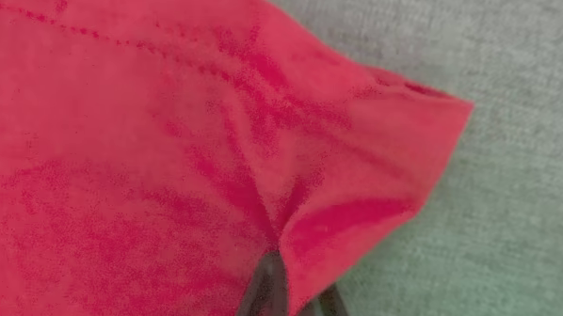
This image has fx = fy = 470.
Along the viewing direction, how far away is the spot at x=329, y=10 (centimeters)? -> Roughly 12.0 centimeters from the viewpoint.
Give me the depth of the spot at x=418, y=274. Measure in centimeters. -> 10.8 centimeters or so.
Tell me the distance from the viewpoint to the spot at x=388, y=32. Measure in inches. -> It's about 4.7 inches away.
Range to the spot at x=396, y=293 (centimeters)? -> It's roughly 10.7 centimeters from the lens.
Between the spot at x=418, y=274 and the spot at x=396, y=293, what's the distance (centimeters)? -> ~0.7 centimeters
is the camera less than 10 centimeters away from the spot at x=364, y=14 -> Nope
